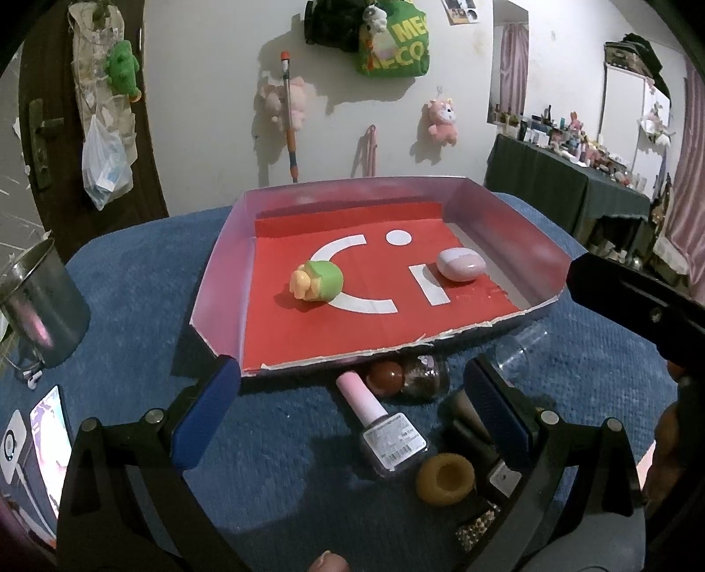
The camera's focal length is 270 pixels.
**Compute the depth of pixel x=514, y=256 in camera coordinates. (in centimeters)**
28.2 centimeters.

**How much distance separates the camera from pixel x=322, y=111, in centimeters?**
105.6 centimeters.

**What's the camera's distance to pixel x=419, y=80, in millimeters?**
1021 millimeters.

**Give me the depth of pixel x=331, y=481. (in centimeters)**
13.2 centimeters.

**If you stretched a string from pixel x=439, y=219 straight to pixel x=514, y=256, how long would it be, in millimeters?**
125 millimeters.

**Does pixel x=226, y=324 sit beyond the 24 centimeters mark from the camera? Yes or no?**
No.

